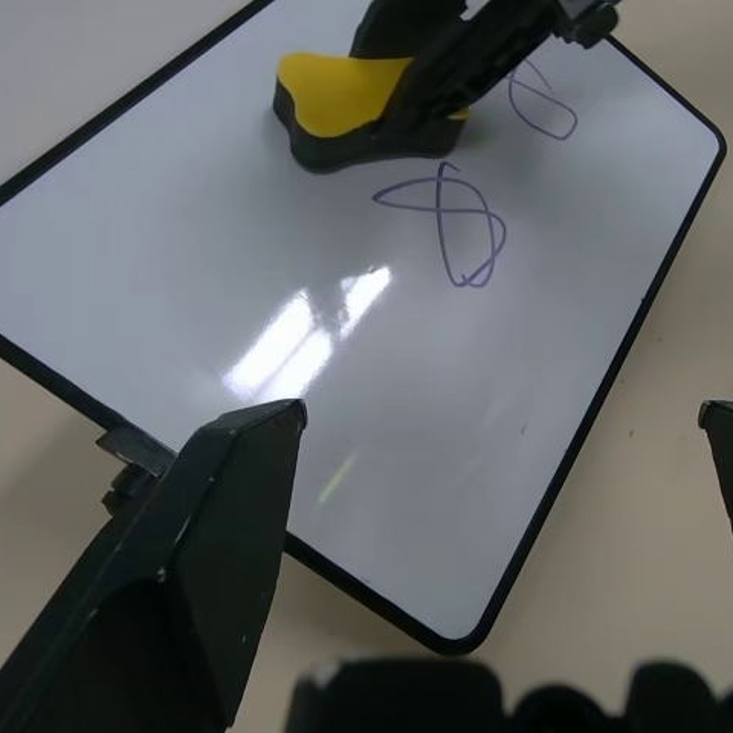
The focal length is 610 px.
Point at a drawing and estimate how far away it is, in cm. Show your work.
Position in the image: (478, 278)
Edges: (411, 180), (494, 266)
Apparent span = sqrt((494 - 411)^2 + (266 - 180)^2) = 120 px
True span ≈ 4.4 cm
Depth = focal length * true span / apparent span = 610 * 4.4 / 120 = 22.4 cm
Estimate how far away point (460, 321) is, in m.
0.212
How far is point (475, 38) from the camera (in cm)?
18.2
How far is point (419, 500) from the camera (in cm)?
18.7
